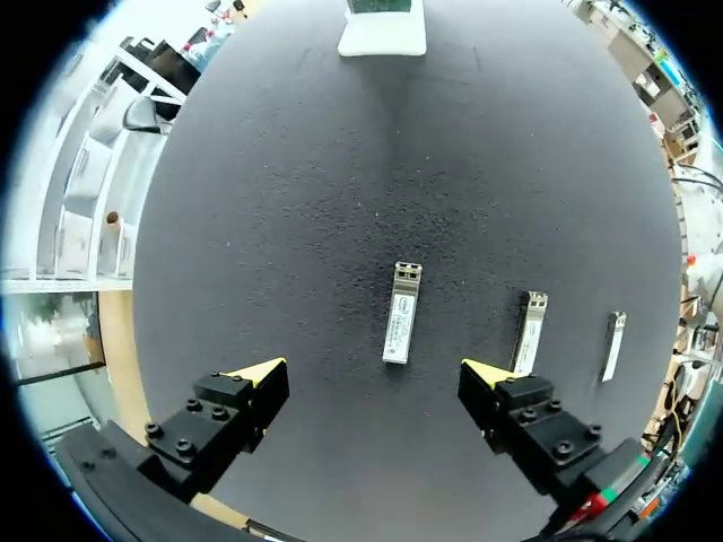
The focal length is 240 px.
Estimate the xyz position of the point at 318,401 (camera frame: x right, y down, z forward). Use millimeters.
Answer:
(-35, 81, 135)

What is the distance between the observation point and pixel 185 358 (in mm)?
150

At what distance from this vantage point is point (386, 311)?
133mm

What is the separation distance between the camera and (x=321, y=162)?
142 millimetres

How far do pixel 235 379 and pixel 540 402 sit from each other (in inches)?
4.35

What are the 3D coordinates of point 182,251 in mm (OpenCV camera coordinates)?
(-161, -21, 154)

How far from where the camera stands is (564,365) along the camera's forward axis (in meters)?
0.116

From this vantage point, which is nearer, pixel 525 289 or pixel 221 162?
pixel 525 289

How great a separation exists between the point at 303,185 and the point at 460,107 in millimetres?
126

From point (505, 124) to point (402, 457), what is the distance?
0.246 metres

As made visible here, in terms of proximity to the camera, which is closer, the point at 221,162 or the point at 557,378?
the point at 557,378

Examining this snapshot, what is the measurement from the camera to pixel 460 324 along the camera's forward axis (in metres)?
0.127

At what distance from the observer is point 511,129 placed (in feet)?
0.415

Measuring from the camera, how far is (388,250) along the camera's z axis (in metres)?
0.134

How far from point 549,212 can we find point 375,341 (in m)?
0.141

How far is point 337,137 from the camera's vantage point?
14.1cm

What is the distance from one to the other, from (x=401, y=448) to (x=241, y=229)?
0.610ft

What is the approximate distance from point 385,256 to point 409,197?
1.52 inches

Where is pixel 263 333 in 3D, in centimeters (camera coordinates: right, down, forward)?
(-7.2, 3.8, 14.2)

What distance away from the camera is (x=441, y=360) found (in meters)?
0.127
